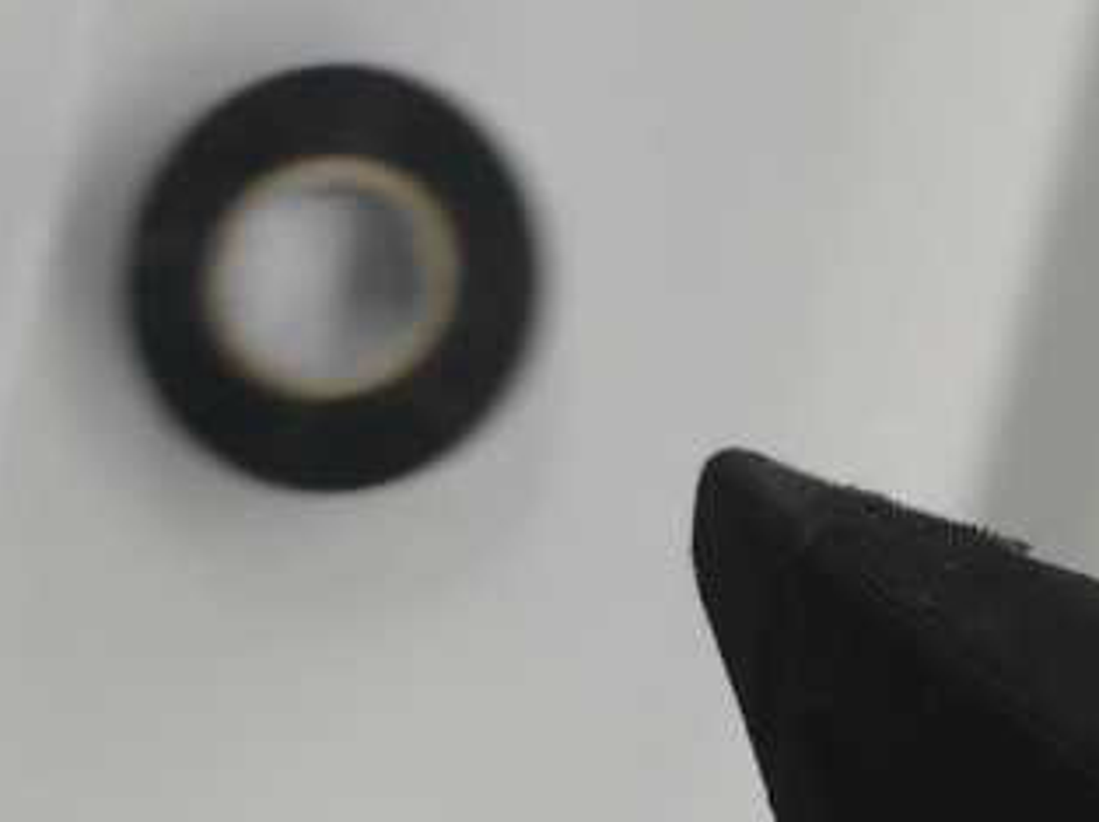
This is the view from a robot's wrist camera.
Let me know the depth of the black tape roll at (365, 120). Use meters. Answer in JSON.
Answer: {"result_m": 0.341}
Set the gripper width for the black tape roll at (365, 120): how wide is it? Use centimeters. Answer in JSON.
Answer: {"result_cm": 6.4}
